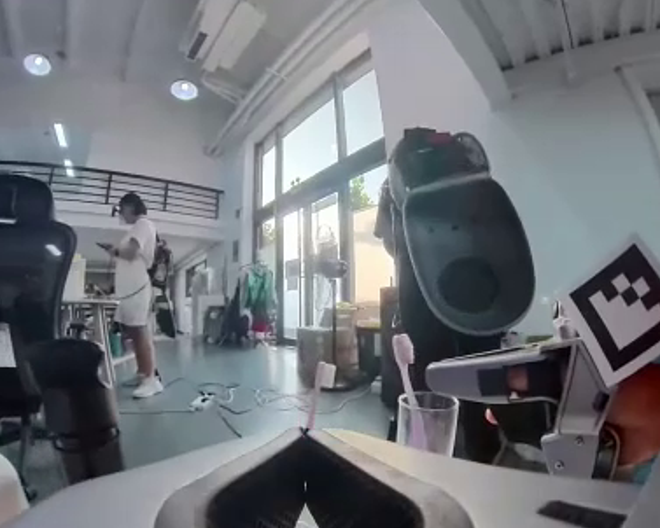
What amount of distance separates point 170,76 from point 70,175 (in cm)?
316.2

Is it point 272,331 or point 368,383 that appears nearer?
point 368,383

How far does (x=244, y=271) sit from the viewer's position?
4826 mm

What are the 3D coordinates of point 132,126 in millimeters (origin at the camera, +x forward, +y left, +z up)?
(4901, 4444, 3358)

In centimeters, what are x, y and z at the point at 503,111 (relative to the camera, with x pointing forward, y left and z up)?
(208.2, -157.7, 141.3)

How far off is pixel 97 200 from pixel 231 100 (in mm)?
3623

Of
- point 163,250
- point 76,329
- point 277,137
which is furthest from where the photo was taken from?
point 277,137

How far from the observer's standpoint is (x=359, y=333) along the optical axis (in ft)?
8.712

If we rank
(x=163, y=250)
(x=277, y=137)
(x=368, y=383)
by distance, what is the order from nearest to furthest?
(x=163, y=250), (x=368, y=383), (x=277, y=137)

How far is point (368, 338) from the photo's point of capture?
2.554 meters

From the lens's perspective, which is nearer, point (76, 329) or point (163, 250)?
point (76, 329)

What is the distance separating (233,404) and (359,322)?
5.009 ft

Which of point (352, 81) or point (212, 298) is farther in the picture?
point (212, 298)

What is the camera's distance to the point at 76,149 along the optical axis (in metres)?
4.098

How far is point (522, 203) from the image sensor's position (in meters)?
1.987

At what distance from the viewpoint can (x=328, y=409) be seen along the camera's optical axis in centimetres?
169.2

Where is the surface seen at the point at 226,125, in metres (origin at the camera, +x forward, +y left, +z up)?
(5.547, 2.286, 3.266)

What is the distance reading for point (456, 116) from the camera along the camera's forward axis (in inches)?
95.17

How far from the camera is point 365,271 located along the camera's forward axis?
3558 mm

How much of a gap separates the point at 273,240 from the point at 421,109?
3.388 metres

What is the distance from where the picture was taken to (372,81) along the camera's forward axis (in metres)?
3.716

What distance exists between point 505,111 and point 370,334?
8.048 feet

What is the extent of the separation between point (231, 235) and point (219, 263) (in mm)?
864
